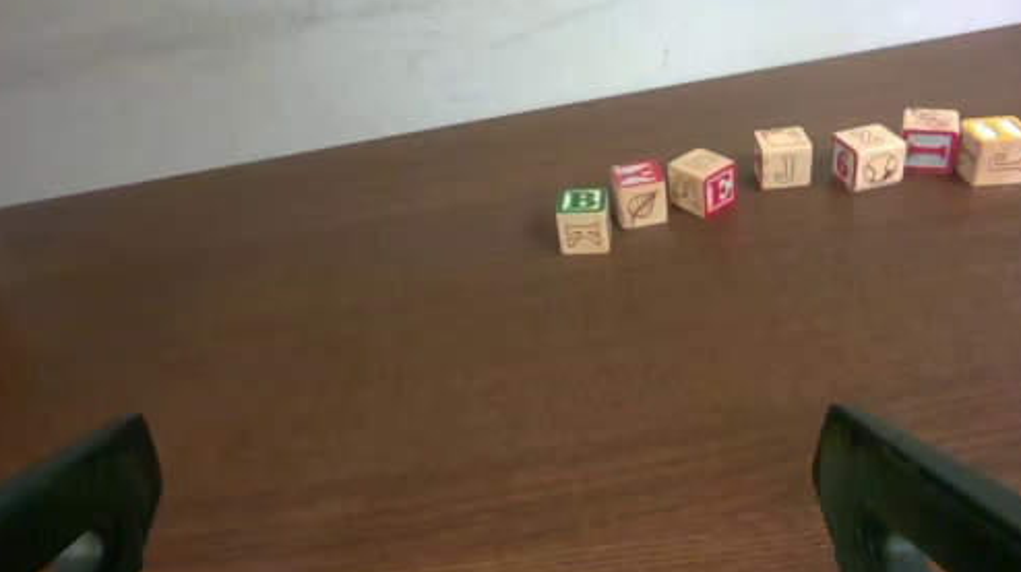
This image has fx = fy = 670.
[request] How wide should I open the fingers to get around the pale block at (x=782, y=151)?
[reply] Roughly 1.4 inches.
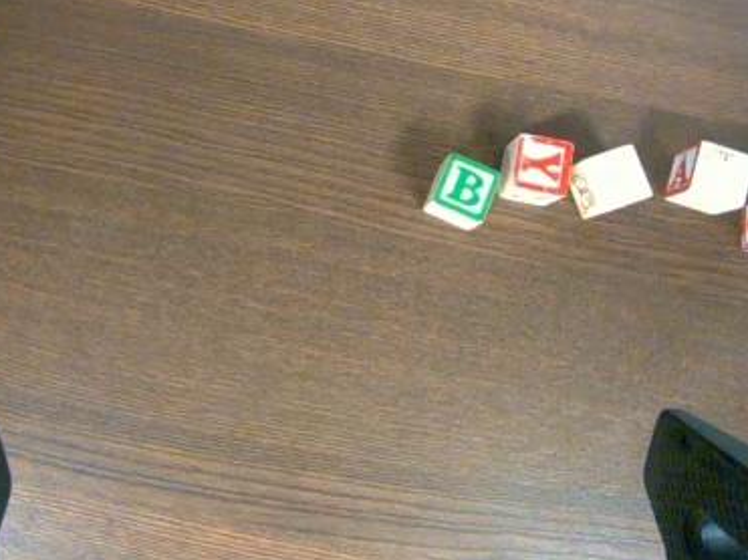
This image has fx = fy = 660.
[request] How wide should I open the fingers to get around the red-lettered cube at (x=535, y=164)?
[reply] Roughly 1.4 inches.
